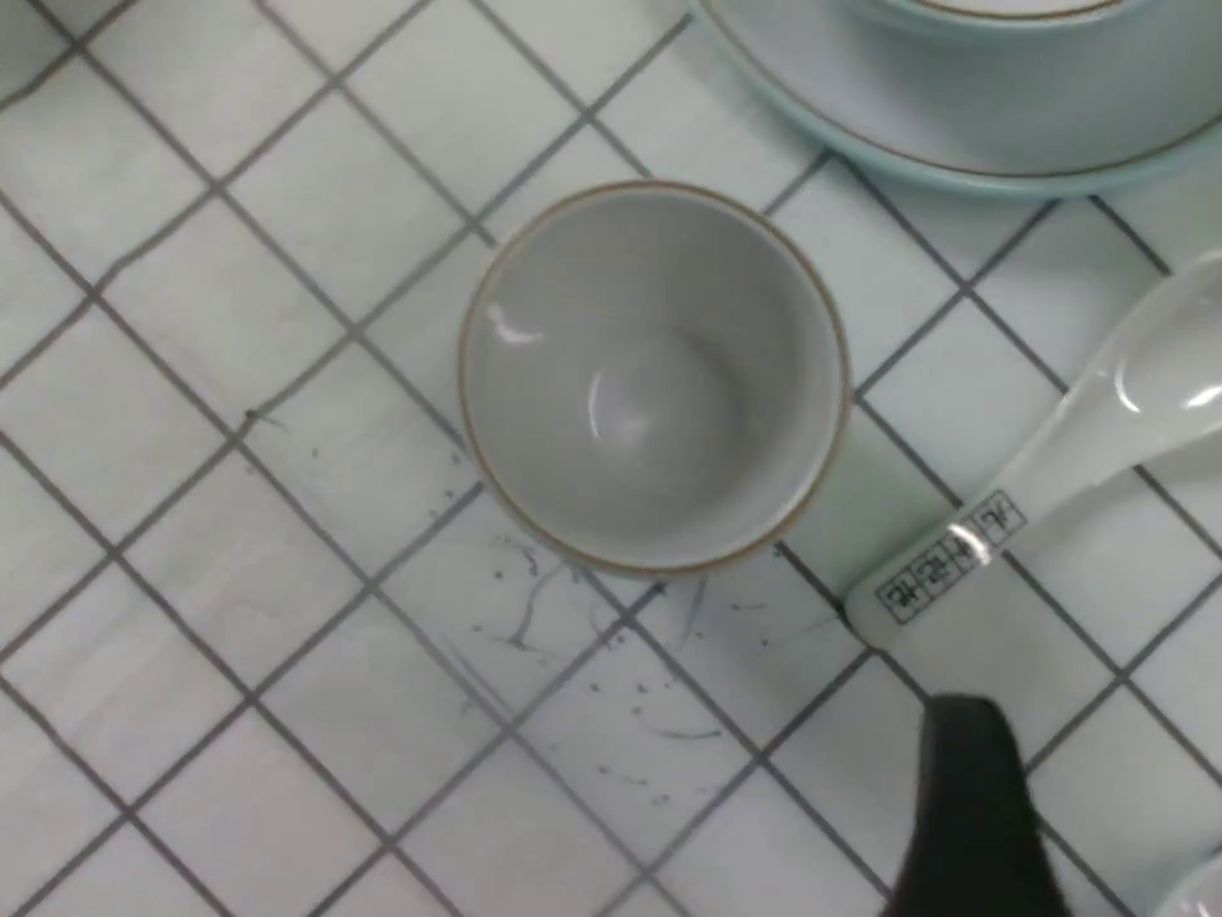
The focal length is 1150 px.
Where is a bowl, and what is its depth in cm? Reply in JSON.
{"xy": [654, 364], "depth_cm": 29.2}
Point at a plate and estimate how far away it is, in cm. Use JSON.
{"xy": [1045, 116], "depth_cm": 29.5}
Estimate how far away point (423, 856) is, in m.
0.285
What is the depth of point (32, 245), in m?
0.288
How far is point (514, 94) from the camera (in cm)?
29.8
